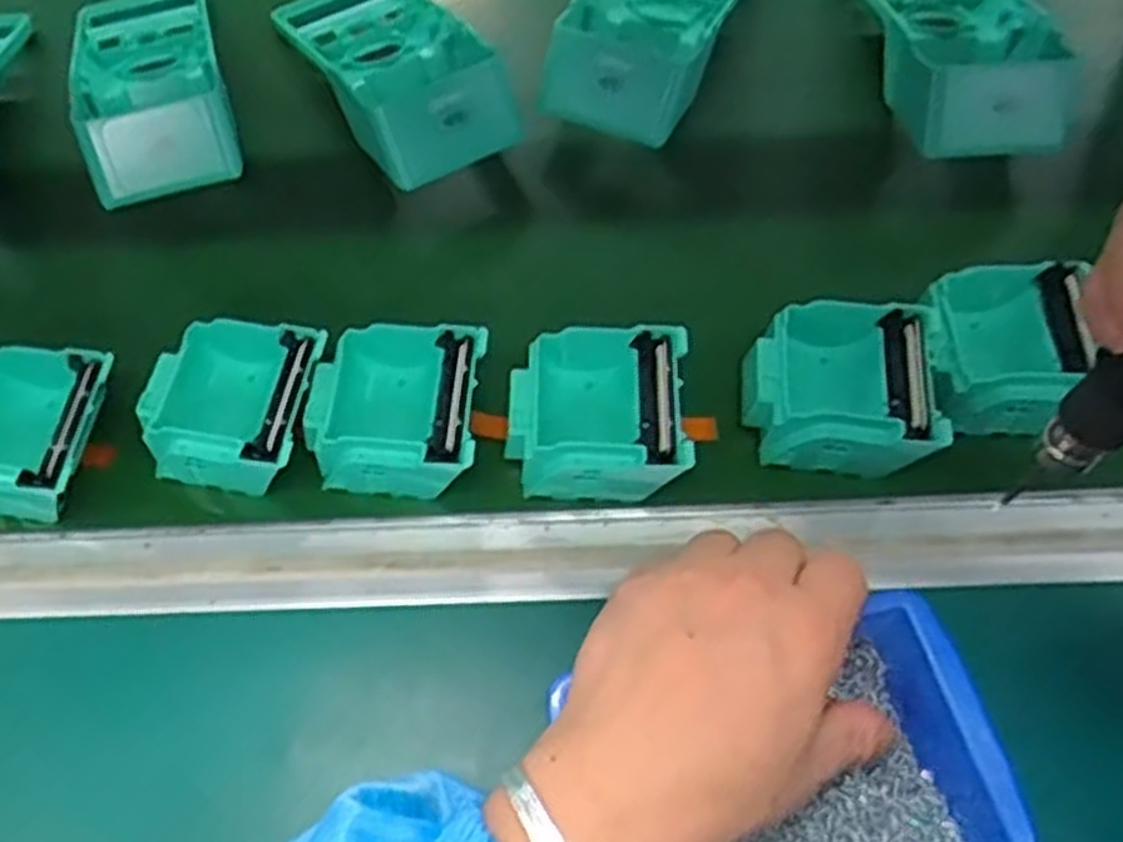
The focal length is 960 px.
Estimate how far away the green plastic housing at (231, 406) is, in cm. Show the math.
Edges: (248, 321), (195, 487)
Real span ≈ 8.2 cm
Span in pixels = √((248 − 195)² + (487 − 321)²) = 174 px
Depth = focal length × real span ÷ span in pixels = 960 × 8.2 ÷ 174 = 45.2 cm
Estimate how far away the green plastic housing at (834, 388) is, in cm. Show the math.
Edges: (741, 423), (951, 423)
Real span ≈ 9.8 cm
Span in pixels = 951 − 741 = 210 px
Depth = focal length × real span ÷ span in pixels = 960 × 9.8 ÷ 210 = 44.8 cm
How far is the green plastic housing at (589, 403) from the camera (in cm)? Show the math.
Edges: (504, 448), (696, 448)
Real span ≈ 8.8 cm
Span in pixels = 696 − 504 = 192 px
Depth = focal length × real span ÷ span in pixels = 960 × 8.8 ÷ 192 = 44.0 cm
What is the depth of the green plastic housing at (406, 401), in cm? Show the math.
Edges: (302, 416), (470, 416)
Real span ≈ 7.9 cm
Span in pixels = 470 − 302 = 168 px
Depth = focal length × real span ÷ span in pixels = 960 × 7.9 ÷ 168 = 45.1 cm
